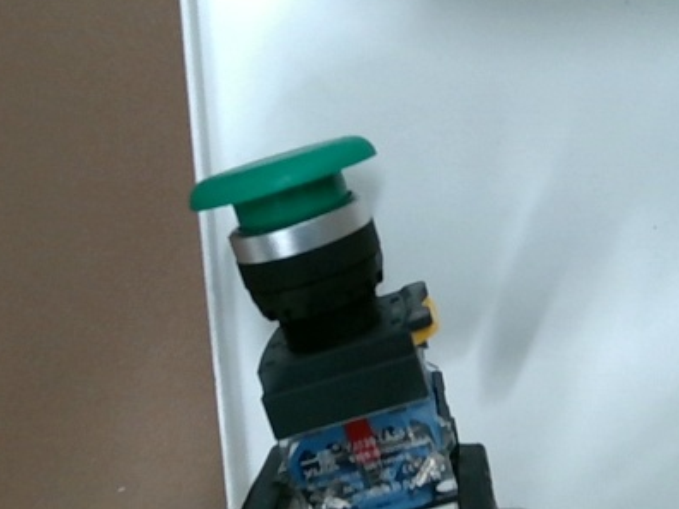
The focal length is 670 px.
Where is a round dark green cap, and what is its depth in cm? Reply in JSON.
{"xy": [282, 191], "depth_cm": 13.2}
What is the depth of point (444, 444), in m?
0.140
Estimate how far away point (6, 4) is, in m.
0.225
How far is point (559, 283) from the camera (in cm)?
25.2
